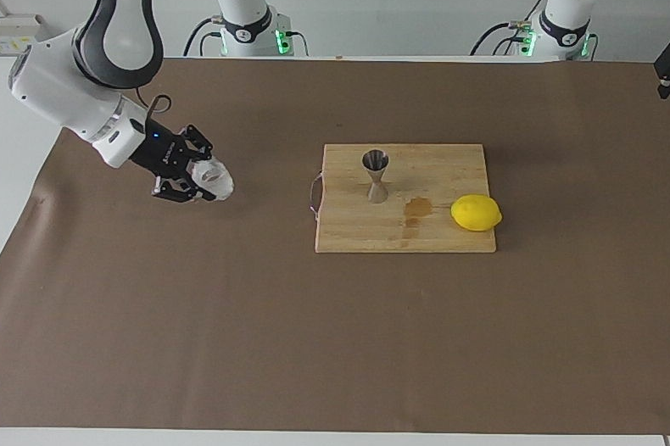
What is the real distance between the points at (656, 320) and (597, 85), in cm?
54.9
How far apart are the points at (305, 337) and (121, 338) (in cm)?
30.3
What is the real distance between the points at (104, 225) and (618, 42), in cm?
186.5
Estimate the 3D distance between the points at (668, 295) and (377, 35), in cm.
141.0
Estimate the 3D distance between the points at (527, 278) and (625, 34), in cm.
143.1
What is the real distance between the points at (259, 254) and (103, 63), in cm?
42.5
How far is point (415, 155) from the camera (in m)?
1.066
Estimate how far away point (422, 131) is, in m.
1.129
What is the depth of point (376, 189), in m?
0.993
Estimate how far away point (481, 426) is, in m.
0.788
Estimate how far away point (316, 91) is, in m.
1.191
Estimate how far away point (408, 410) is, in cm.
80.1
